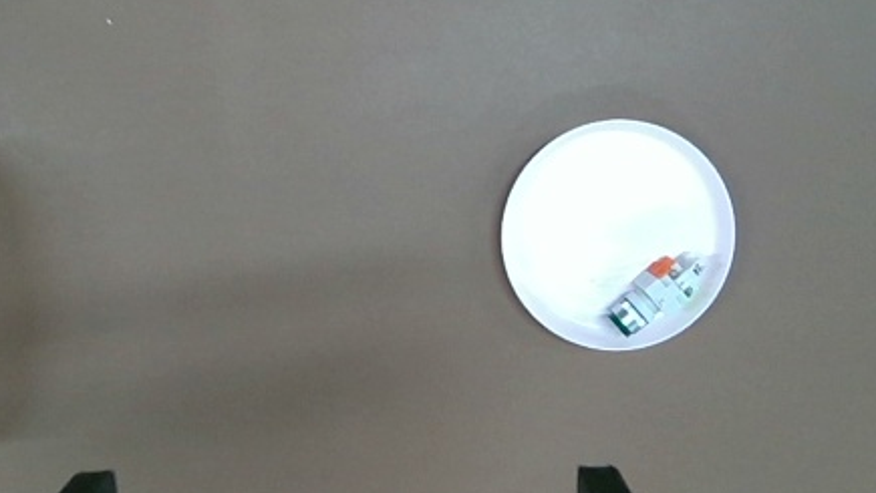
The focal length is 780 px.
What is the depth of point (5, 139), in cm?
64.6
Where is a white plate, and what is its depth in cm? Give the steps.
Position in the image: (617, 196)
Opposite edges: (502, 235), (734, 235)
Apparent size = 734 - 502 = 232 px
Actual size ~ 18.4 cm
Depth = focal length * actual size / apparent size = 780 * 18.4 / 232 = 61.9 cm
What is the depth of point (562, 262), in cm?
63.2
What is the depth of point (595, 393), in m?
0.644
